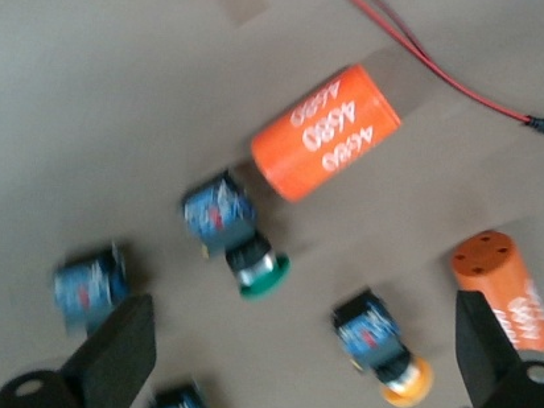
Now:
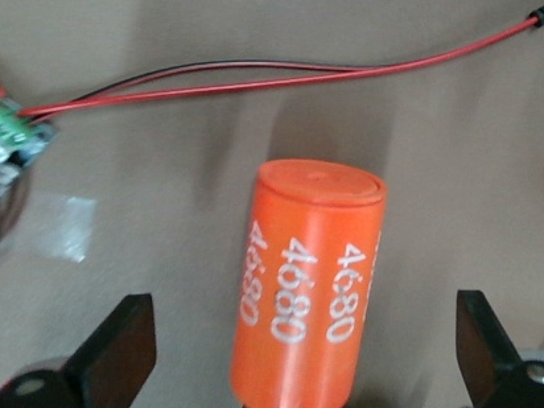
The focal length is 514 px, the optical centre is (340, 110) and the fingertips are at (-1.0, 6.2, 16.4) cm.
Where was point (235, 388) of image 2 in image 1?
[257, 144]
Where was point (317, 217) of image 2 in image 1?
[371, 104]
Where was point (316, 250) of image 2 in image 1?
[357, 116]
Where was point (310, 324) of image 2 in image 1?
[323, 147]
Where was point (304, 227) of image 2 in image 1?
[362, 102]
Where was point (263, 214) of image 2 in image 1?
[347, 82]
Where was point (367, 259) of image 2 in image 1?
[369, 144]
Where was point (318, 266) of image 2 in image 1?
[351, 124]
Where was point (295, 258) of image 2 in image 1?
[345, 111]
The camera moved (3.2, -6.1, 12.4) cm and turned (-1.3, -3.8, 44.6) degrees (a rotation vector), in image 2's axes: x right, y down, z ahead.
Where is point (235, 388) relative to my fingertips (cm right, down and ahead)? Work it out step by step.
In image 1: (257, 144)
Lens distortion: small
Corrected for the turn = (257, 144) rotated by (1.3, 3.8, -44.6) degrees = (331, 169)
Parallax in y = 169 − 388 = -219 px
Pixels from centre = 169 − 110 = 59 px
Depth = (focal length × move down − pixels from centre × move ahead) ÷ parallax = (514 × (-6.1) − 59 × 12.4) ÷ (-219) = (-3135.4 − 731.6) ÷ (-219) = -3867 ÷ (-219) = 17.7 cm
Right of the camera ≈ -3.7 cm
Down from the camera ≈ 9.7 cm
From the fingertips = (right, down, depth) − fingertips = (-3.7, 9.7, 17.7) − (-1.0, 6.2, 16.4) = (-2.7, 3.5, 1.3) cm
If I closed now, would that point be between the fingertips? no
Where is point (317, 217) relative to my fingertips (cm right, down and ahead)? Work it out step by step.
In image 1: (371, 104)
Lens distortion: small
Corrected for the turn = (371, 104) rotated by (1.3, 3.8, -44.6) degrees = (384, 61)
Parallax in y = 61 − 217 = -156 px
Pixels from centre = 61 − 110 = -49 px
Depth = (focal length × move down − pixels from centre × move ahead) ÷ parallax = (514 × (-6.1) − (-49) × 12.4) ÷ (-156) = (-3135.4 − (-607.6)) ÷ (-156) = -2527.8 ÷ (-156) = 16.2 cm
Right of the camera = (x − centre x) × depth ÷ focal length = (317 − 340) × 16.2 ÷ 514 = -0.7 cm
Down from the camera = (y − centre y) × depth ÷ focal length = (217 − 110) × 16.2 ÷ 514 = 3.4 cm
From the fingertips = (right, down, depth) − fingertips = (-0.7, 3.4, 16.2) − (-1.0, 6.2, 16.4) = (0.3, -2.8, -0.2) cm
If I closed now, would that point be between the fingertips? no
